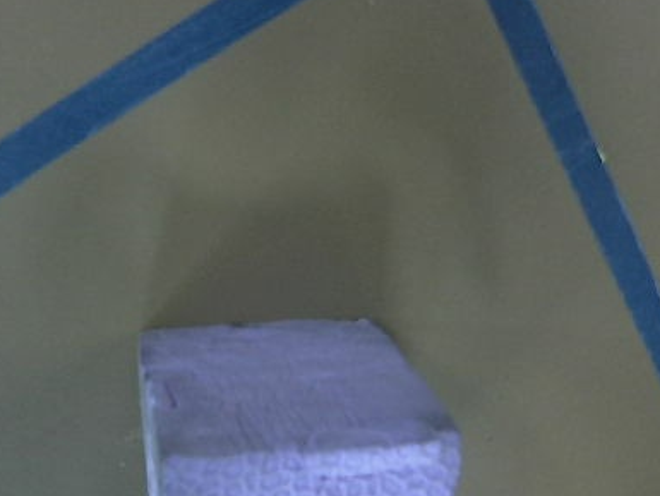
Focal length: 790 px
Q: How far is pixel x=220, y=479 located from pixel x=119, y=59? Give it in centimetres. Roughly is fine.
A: 10 centimetres
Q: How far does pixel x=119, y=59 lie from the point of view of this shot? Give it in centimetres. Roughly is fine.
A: Maybe 17 centimetres.
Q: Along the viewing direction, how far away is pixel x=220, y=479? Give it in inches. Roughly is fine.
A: About 5 inches from the camera.
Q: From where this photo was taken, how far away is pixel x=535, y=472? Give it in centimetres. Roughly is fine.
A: About 23 centimetres.
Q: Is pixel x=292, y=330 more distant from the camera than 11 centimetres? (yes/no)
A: yes
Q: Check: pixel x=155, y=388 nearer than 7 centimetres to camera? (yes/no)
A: no
